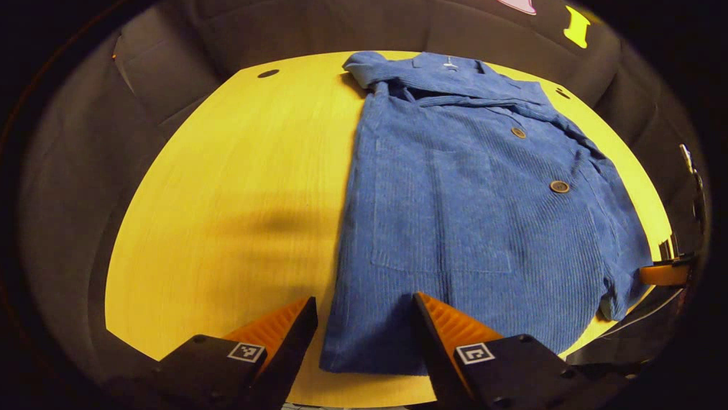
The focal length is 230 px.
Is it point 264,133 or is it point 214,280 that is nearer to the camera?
point 214,280

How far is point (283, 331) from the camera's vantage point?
0.304ft

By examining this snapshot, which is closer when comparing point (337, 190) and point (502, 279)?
point (502, 279)

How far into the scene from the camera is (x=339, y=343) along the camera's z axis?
0.129m

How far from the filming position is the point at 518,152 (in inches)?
8.68

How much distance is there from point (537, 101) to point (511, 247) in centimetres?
34.9

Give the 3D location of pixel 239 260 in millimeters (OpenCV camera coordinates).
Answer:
(-114, 55, 182)

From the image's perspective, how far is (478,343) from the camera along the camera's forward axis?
2.95 inches

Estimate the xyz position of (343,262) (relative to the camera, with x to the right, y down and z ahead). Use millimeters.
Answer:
(-16, 50, 169)

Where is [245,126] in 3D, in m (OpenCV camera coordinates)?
(-0.181, -0.140, 0.304)

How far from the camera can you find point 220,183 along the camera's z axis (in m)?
0.240

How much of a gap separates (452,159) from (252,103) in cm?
35.6

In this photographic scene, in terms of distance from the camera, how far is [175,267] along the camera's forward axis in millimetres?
178

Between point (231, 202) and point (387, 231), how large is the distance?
169 millimetres

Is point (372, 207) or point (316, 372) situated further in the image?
point (372, 207)

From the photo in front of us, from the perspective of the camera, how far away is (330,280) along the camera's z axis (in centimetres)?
16.8

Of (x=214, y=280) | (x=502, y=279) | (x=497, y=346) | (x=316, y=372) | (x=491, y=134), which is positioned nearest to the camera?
(x=497, y=346)

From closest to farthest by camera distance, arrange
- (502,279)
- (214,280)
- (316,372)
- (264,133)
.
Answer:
(316,372) → (502,279) → (214,280) → (264,133)

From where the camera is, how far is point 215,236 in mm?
198

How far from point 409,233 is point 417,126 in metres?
0.155

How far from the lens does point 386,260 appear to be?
0.167 metres

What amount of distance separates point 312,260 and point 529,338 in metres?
0.163

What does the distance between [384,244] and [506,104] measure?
31.5 centimetres
